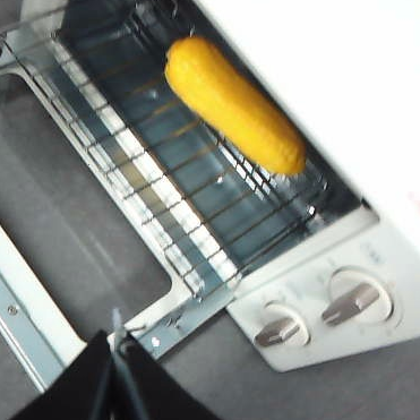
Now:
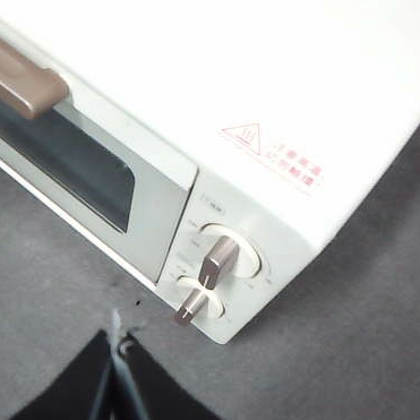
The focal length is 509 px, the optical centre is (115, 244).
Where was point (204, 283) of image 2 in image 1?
[328, 318]
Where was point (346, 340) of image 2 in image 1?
[370, 393]
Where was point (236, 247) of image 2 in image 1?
[377, 295]
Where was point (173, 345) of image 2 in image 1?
[225, 359]
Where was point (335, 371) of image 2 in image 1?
[356, 419]
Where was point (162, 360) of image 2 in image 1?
[213, 370]
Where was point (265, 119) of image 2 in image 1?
out of view
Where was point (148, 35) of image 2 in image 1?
[354, 87]
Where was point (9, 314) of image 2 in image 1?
[84, 289]
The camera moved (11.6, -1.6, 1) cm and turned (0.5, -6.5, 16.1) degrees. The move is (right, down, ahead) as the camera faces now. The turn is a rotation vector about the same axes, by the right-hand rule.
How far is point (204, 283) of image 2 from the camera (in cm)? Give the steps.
Match in image 1: (328, 318)
Lens distortion: small
Corrected for the turn = (328, 318) rotated by (-0.5, 6.5, -16.1) degrees = (413, 253)
Parallax in x = 413 - 204 = 209 px
Pixels from centre = 413 - 115 = 298 px
Depth = (focal length · move right - pixels from centre · move ahead) / parallax = (509 · 11.6 - 298 · 1) / 209 = (5904.4 - 298) / 209 = 5606.4 / 209 = 26.8 cm
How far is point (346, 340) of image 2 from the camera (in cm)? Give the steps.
Match in image 1: (370, 393)
Lens distortion: small
Corrected for the turn = (370, 393) rotated by (-0.5, 6.5, -16.1) degrees = (482, 318)
Parallax in x = 482 - 346 = 136 px
Pixels from centre = 482 - 115 = 367 px
Depth = (focal length · move right - pixels from centre · move ahead) / parallax = (509 · 11.6 - 367 · 1) / 136 = (5904.4 - 367) / 136 = 5537.4 / 136 = 40.7 cm
